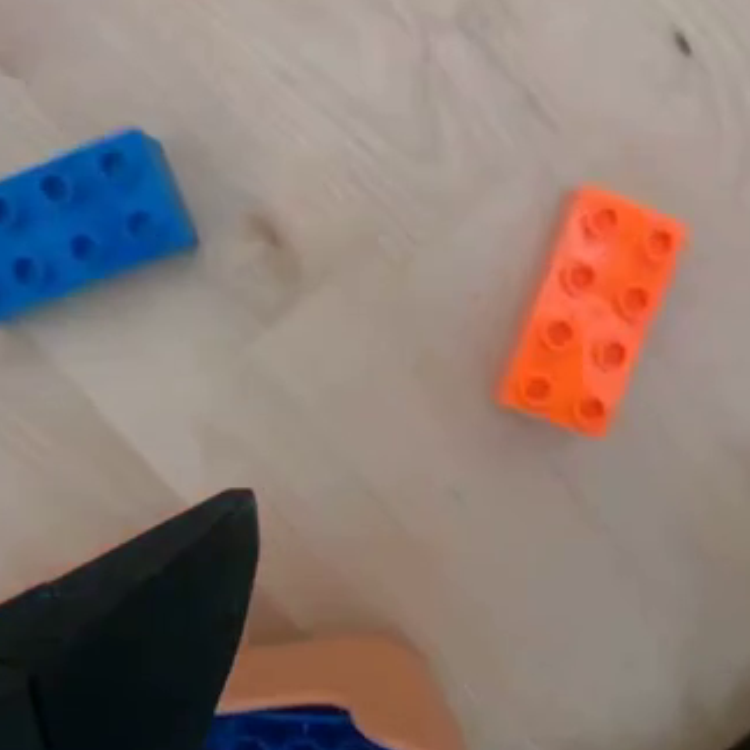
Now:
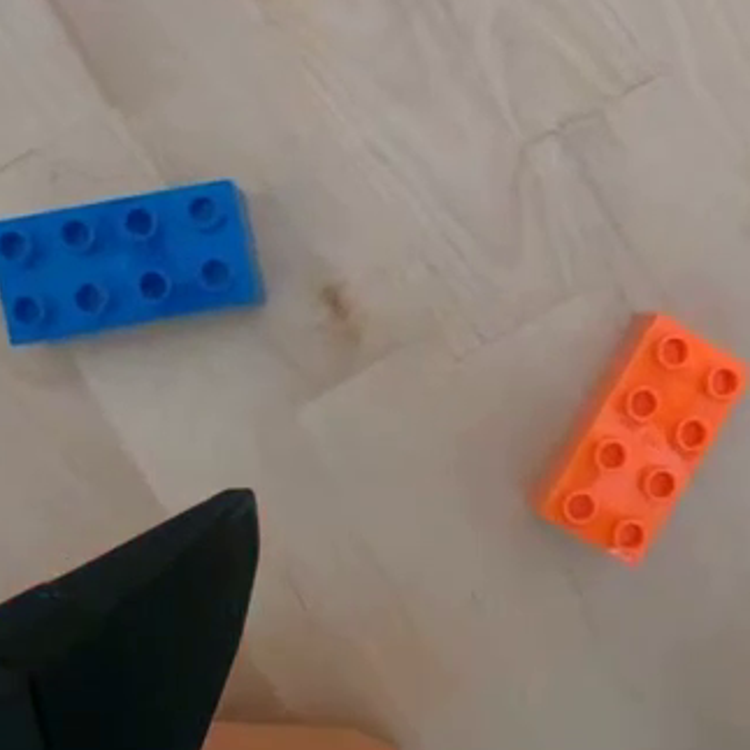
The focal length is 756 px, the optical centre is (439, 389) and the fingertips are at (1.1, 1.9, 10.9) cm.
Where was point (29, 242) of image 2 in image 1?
out of view
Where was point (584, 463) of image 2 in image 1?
[535, 346]
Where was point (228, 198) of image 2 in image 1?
[139, 147]
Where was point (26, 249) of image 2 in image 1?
out of view
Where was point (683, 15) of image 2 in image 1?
out of view
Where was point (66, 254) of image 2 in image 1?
out of view
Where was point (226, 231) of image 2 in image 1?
[143, 180]
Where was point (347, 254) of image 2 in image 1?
[268, 181]
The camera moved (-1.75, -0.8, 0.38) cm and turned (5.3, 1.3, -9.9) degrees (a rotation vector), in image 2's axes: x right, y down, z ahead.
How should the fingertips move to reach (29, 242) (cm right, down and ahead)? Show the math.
Match in image 1: out of view, so can't triangulate
Estimated depth ≈ 18.1 cm
Right of the camera = (x − centre x) × depth / focal length = (29 − 439) × 18.1 / 756 = -9.8 cm
Down from the camera = (y − centre y) × depth / focal length = (242 − 389) × 18.1 / 756 = -3.5 cm
Offset = (right, down, depth) − fingertips = (-9.8, -3.5, 18.1) − (1.1, 1.9, 10.9) = (-10.9, -5.4, 7.2) cm
Between the fingers? no
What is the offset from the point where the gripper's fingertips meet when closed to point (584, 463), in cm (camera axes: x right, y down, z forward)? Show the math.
Match in image 1: (535, 346)
Lens distortion: small
With the camera's turn undone = (535, 346) rotated by (-5.3, -1.3, 9.9) degrees = (518, 431)
Disparity in x = 518 − 584 = -66 px
Pixels from centre = 518 − 439 = 79 px
Depth = (focal length × move right − pixels from centre × move ahead) / disparity = (756 × (-1.75) − 79 × 0.38) / (-66) = (-1323 − 30.02) / (-66) = -1353.02 / (-66) = 20.5 cm
Right of the camera = (x − centre x) × depth / focal length = (584 − 439) × 20.5 / 756 = 3.9 cm
Down from the camera = (y − centre y) × depth / focal length = (463 − 389) × 20.5 / 756 = 2.0 cm
Offset = (right, down, depth) − fingertips = (3.9, 2.0, 20.5) − (1.1, 1.9, 10.9) = (2.8, 0.1, 9.6) cm
Between the fingers? no
